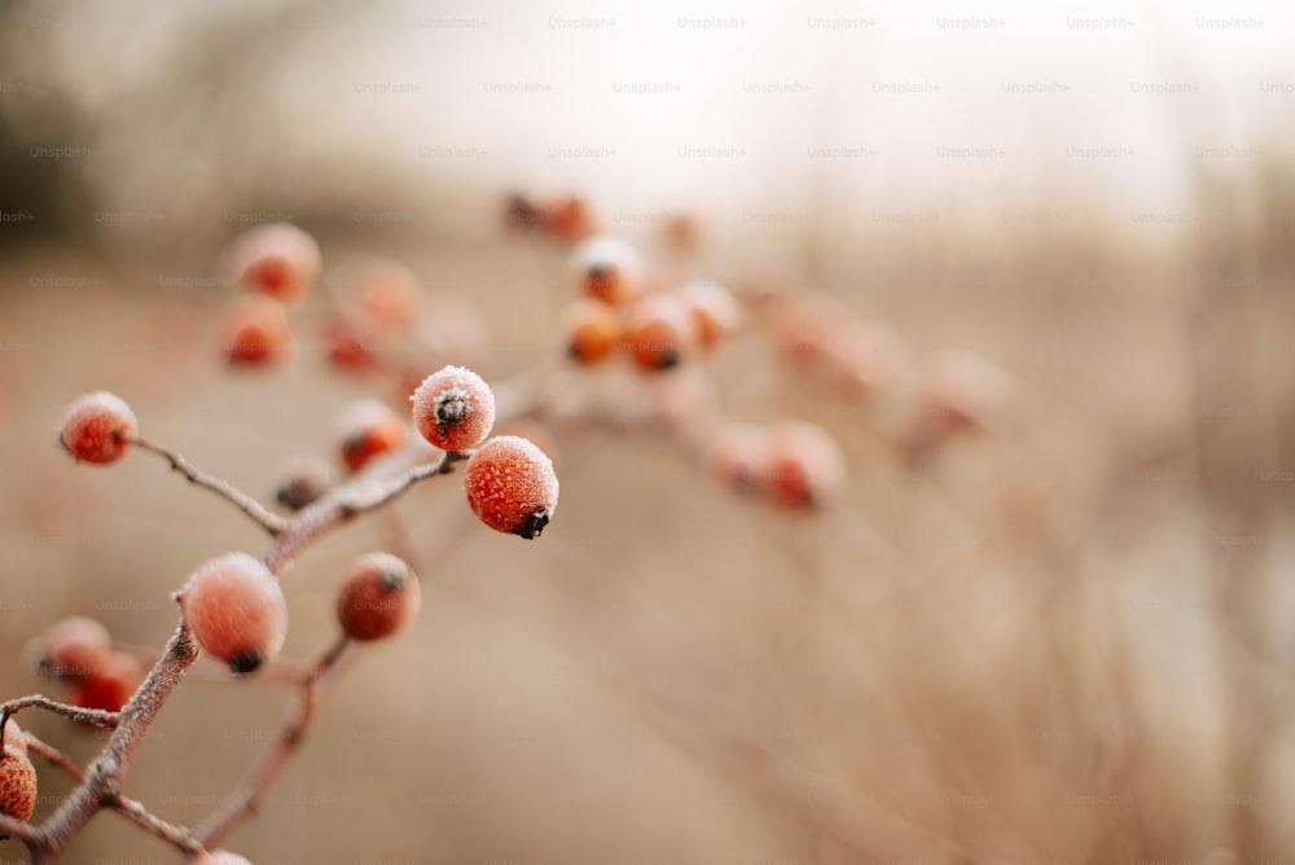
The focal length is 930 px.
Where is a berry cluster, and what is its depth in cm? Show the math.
Pixel: (641, 310)
Endpoints: (576, 289), (731, 332)
Size in pixels = sqrt((731 - 576)**2 + (332 - 289)**2) = 161 px
True size ~ 3.2 cm
Depth = focal length * true size / size in pixels = 930 * 3.2 / 161 = 18.5 cm
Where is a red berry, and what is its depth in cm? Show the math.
Pixel: (236, 610)
Endpoints: (213, 560), (260, 664)
Size in pixels = sqrt((260 - 213)**2 + (664 - 560)**2) = 114 px
True size ~ 1.4 cm
Depth = focal length * true size / size in pixels = 930 * 1.4 / 114 = 11.4 cm
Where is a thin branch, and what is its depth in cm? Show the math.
Pixel: (273, 752)
Endpoints: (211, 846), (349, 639)
Size in pixels = sqrt((349 - 211)**2 + (846 - 639)**2) = 249 px
True size ~ 3.8 cm
Depth = focal length * true size / size in pixels = 930 * 3.8 / 249 = 14.2 cm
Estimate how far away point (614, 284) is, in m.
0.19
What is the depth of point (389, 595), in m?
0.14
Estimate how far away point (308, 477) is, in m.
0.17
